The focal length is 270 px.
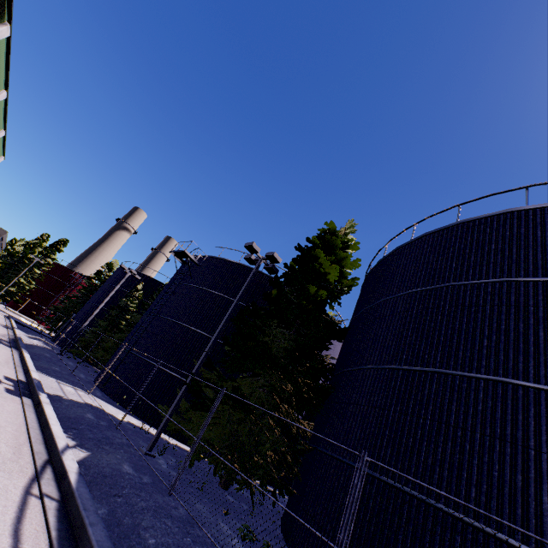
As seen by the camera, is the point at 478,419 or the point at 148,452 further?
the point at 148,452

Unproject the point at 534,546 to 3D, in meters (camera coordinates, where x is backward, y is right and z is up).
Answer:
(-4.94, 4.70, -4.91)

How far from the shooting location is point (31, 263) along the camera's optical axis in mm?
58094

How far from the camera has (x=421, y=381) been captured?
8.01 meters

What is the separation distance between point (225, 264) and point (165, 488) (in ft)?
51.6

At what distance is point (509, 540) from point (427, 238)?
30.9 ft

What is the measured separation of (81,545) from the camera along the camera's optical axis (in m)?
4.30

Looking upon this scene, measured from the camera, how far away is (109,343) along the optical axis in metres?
28.9

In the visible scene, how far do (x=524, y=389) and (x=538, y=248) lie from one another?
440 cm

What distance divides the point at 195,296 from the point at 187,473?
12.0 meters

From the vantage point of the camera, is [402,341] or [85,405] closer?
[402,341]

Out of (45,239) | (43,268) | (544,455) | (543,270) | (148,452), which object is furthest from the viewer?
(45,239)

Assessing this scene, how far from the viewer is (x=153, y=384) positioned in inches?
686

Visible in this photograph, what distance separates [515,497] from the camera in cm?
541

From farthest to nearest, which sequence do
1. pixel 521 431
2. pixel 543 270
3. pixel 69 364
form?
pixel 69 364 > pixel 543 270 > pixel 521 431

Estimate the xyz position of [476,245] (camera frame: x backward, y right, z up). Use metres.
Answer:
(-9.55, 7.06, 1.00)

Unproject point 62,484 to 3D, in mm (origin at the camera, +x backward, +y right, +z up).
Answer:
(-5625, -4351, -4315)

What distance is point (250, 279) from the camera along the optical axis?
14.4 metres

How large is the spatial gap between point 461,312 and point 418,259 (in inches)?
134

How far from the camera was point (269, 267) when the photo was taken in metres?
15.3

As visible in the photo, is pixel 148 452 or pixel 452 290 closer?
pixel 452 290

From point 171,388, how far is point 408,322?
1453 centimetres

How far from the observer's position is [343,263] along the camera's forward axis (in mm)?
16203
